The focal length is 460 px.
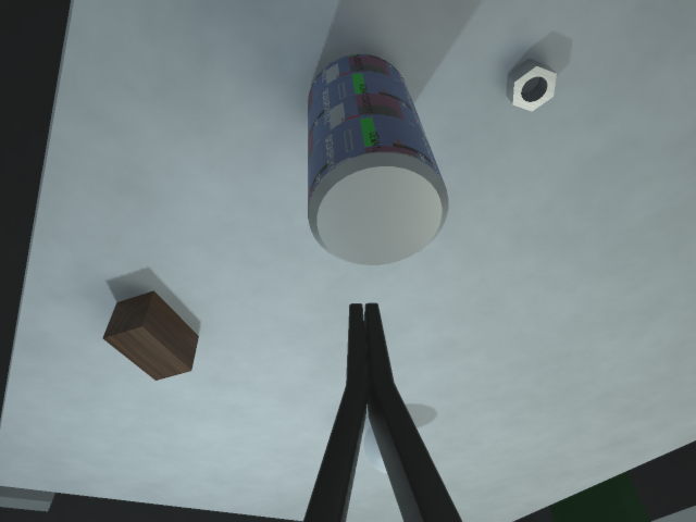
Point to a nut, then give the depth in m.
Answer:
(537,91), 0.295 m

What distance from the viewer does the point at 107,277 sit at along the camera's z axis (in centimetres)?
39.2

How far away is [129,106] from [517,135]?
0.261 m

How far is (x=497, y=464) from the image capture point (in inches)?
28.85

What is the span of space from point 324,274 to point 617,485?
209.1cm

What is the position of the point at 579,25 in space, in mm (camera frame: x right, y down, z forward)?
(139, -141, 274)

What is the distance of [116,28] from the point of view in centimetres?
25.9

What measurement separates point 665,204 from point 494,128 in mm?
176

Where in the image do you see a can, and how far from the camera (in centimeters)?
(370,165), 19.1 centimeters

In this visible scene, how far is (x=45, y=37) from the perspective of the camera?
101.9 cm

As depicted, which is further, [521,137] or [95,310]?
[95,310]

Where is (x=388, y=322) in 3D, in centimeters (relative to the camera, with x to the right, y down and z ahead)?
(4.1, 6.2, 46.0)

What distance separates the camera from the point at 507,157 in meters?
0.334

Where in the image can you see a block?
[152, 336]

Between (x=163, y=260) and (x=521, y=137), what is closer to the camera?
(x=521, y=137)

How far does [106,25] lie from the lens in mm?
257

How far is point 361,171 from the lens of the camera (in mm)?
192

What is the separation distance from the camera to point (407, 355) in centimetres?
50.2

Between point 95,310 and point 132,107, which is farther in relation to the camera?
point 95,310

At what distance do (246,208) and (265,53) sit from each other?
118 mm
